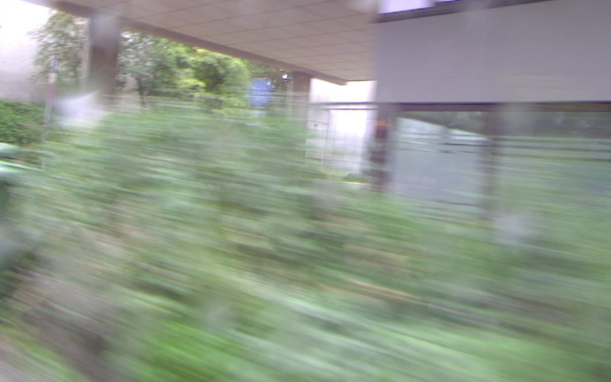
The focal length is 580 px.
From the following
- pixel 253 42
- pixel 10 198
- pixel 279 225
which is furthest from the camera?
pixel 253 42

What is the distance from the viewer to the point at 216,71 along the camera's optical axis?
102ft

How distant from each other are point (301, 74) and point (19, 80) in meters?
12.6

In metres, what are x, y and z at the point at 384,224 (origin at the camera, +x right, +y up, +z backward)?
(0.41, -0.17, -2.98)

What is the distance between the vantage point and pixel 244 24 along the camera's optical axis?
18784mm

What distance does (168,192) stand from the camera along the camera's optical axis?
3.60 m

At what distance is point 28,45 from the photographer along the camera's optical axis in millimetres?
27099

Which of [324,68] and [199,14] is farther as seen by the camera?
[324,68]

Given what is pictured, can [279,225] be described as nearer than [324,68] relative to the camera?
Yes

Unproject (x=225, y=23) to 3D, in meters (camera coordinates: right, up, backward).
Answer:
(-2.56, 5.24, -18.91)

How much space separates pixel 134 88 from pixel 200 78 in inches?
130

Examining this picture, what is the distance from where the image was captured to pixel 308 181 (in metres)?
4.40

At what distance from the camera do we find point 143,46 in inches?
1112

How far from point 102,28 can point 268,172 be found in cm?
1757

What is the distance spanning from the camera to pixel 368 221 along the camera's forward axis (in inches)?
128

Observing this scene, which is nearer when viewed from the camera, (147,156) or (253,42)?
(147,156)

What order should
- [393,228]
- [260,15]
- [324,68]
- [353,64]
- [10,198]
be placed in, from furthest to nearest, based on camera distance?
[324,68], [353,64], [260,15], [10,198], [393,228]

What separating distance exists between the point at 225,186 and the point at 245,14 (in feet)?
47.1

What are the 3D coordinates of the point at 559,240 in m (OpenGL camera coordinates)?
(1.11, -0.21, -2.48)

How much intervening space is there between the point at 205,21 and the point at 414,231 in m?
17.2

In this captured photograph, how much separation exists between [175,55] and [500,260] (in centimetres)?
2826

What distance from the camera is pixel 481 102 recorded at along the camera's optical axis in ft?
29.6

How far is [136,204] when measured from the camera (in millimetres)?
3882
